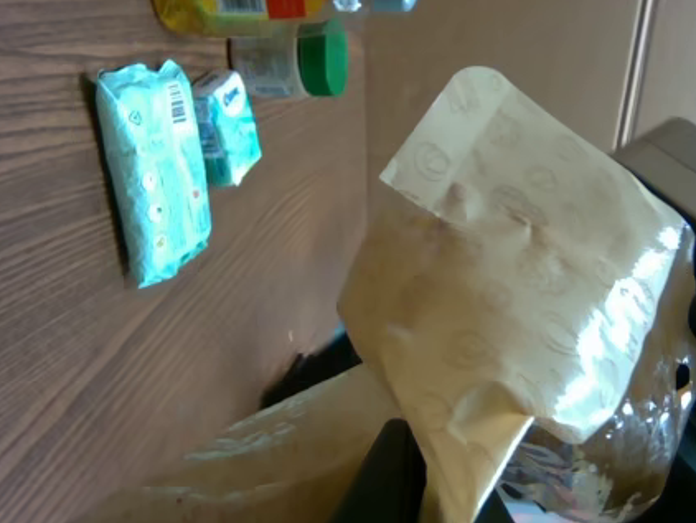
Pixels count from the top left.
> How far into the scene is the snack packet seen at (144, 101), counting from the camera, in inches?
12.1
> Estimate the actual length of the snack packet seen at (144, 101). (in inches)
5.1
